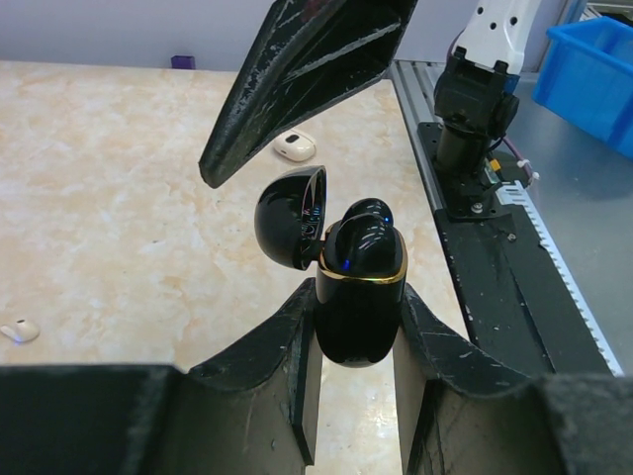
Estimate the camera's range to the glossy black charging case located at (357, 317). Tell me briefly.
Its depth is about 3.9in.
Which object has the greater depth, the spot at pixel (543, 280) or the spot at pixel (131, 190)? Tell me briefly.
It's the spot at pixel (131, 190).
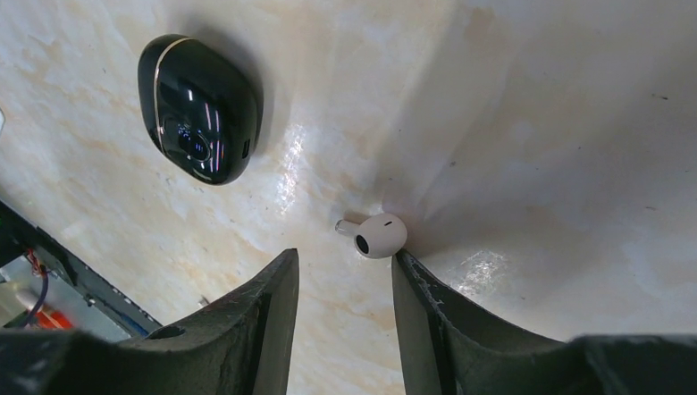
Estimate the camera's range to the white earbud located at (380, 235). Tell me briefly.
Its depth is about 5.4in.
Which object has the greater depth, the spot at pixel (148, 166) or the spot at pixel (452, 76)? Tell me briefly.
It's the spot at pixel (148, 166).
